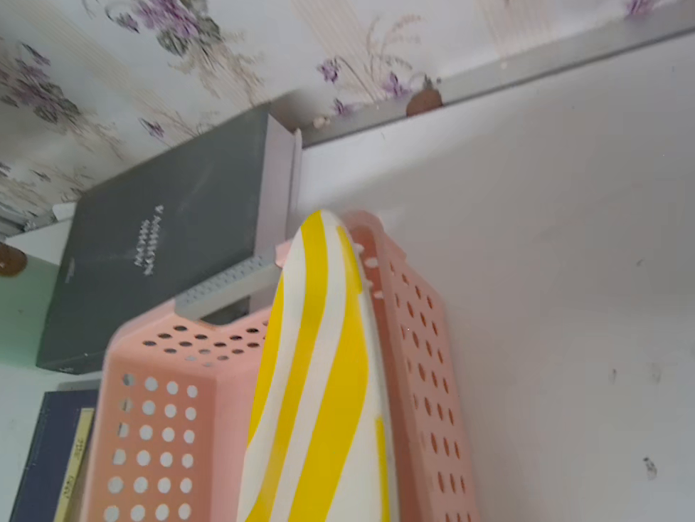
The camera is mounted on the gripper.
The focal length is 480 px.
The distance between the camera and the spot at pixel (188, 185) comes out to 16 inches.
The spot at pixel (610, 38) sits 12 inches from the camera.
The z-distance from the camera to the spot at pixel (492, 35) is 13 inches.
